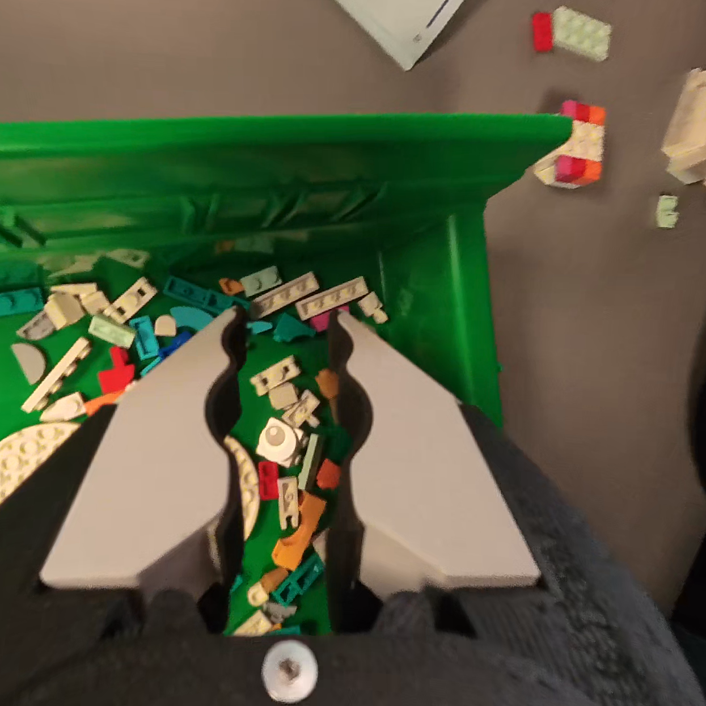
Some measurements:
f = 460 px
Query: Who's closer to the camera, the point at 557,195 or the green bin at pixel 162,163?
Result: Checking the point at 557,195 against the green bin at pixel 162,163, the one with less depth is the green bin at pixel 162,163.
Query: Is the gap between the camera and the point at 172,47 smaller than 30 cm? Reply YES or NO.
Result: YES
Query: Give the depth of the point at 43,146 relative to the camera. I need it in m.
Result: The distance from the camera to the point at 43,146 is 0.074 m.
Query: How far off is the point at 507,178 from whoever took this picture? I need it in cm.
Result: The depth of the point at 507,178 is 14.3 cm.
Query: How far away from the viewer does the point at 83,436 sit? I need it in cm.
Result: Along the camera's viewing axis, the point at 83,436 is 7.9 cm out.
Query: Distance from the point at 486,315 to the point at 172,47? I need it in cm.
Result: A string stretched from the point at 172,47 to the point at 486,315 would measure 16.0 cm.
